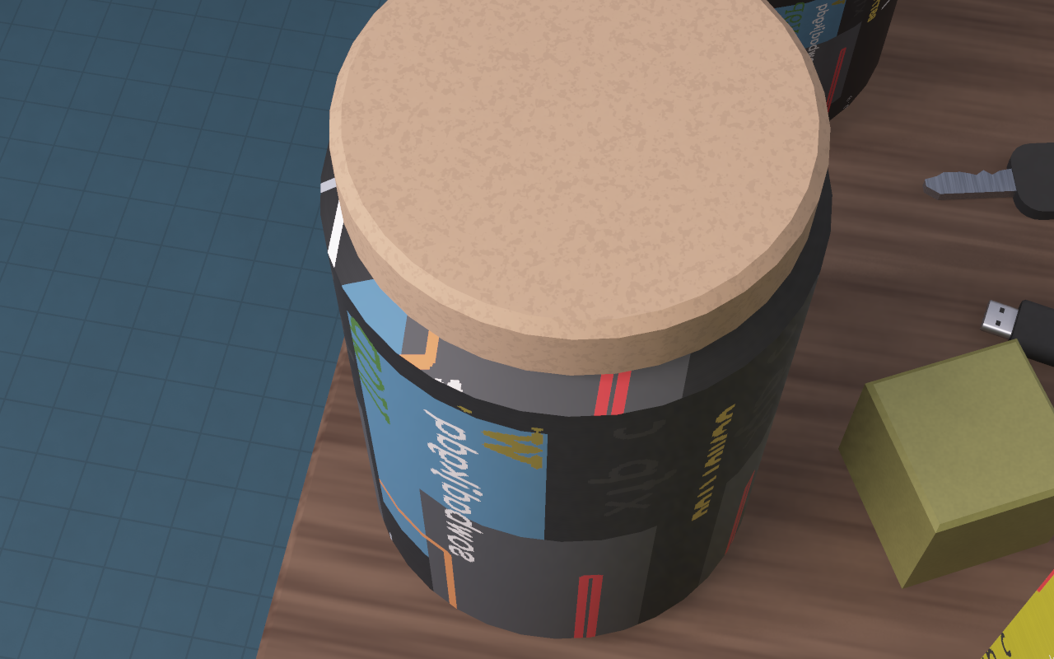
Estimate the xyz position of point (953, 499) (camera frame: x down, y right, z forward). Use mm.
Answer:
(33, 84, 320)

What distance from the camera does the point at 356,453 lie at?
362 mm

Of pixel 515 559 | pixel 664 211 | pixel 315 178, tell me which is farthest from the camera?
pixel 315 178

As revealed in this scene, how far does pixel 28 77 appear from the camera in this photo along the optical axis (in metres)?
1.179

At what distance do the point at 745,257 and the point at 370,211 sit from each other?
5.4 centimetres

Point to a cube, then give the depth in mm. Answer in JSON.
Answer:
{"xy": [955, 461], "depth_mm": 324}

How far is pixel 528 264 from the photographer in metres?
0.232

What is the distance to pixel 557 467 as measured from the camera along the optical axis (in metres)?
0.259

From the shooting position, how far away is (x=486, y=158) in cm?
24.1

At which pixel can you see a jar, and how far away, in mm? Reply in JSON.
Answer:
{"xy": [572, 287], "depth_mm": 230}

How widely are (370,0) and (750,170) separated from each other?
101.0 cm

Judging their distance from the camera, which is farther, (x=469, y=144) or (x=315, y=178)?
(x=315, y=178)

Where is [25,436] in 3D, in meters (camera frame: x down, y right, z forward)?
(0.069, -0.321, 1.042)

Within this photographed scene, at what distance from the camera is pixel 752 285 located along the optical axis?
23.3 centimetres

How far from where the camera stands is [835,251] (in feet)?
1.270

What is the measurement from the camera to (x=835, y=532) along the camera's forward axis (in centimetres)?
35.3

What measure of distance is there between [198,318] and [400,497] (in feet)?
2.628

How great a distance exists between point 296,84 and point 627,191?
0.968 meters

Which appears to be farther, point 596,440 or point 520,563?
point 520,563
